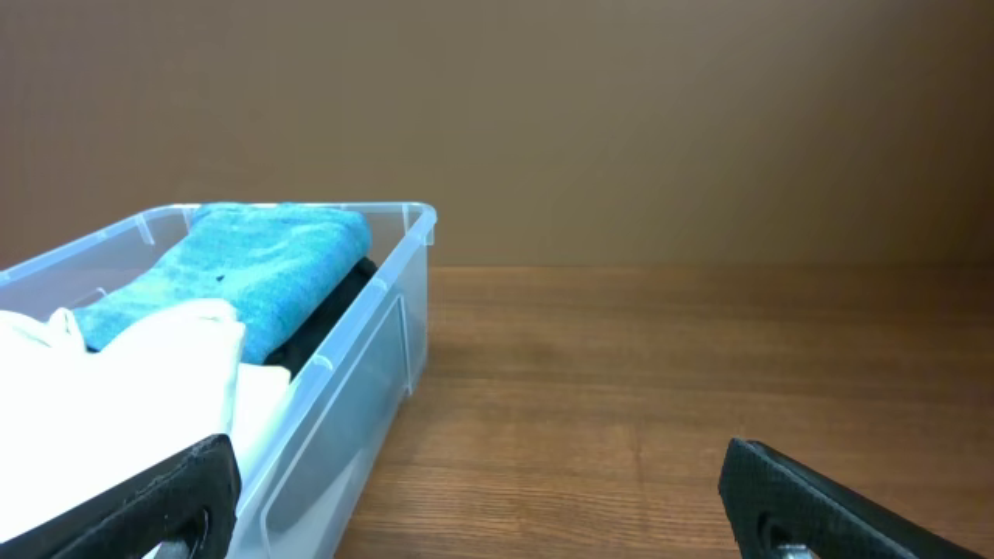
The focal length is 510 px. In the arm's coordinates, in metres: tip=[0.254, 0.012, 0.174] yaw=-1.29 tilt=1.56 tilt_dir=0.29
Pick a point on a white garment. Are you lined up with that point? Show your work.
White garment: at (104, 410)
Spot straight below the gripper: below the image
Offset right in the image ≈ -0.168 m
Offset up in the image ≈ 0.093 m
Image right, in the arm's axes = (cos(yaw), sin(yaw)) = (cos(-1.29), sin(-1.29)) = (0.277, -0.961)
Image up, in the arm's axes = (-sin(yaw), cos(yaw)) = (0.961, 0.277)
Move = offset right × image right + offset up × image up = -0.168 × (0.277, -0.961) + 0.093 × (0.961, 0.277) = (0.043, 0.187) m
New position = tip + move = (0.254, 0.012) + (0.043, 0.187) = (0.297, 0.199) m
Length of the move = √(0.043² + 0.187²) = 0.192 m
Lined up (within 0.02 m)? 0.192 ≥ 0.02, so no
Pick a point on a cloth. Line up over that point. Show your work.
Cloth: at (264, 258)
Spot straight below the gripper: below the image
Offset right in the image ≈ -0.179 m
Offset up in the image ≈ 0.278 m
Image right, in the arm's axes = (cos(yaw), sin(yaw)) = (cos(-1.29), sin(-1.29)) = (0.277, -0.961)
Image up, in the arm's axes = (-sin(yaw), cos(yaw)) = (0.961, 0.277)
Move = offset right × image right + offset up × image up = -0.179 × (0.277, -0.961) + 0.278 × (0.961, 0.277) = (0.218, 0.249) m
New position = tip + move = (0.254, 0.012) + (0.218, 0.249) = (0.472, 0.261) m
Length of the move = √(0.218² + 0.249²) = 0.331 m
Already lined up (within 0.02 m)? 0.331 ≥ 0.02, so no
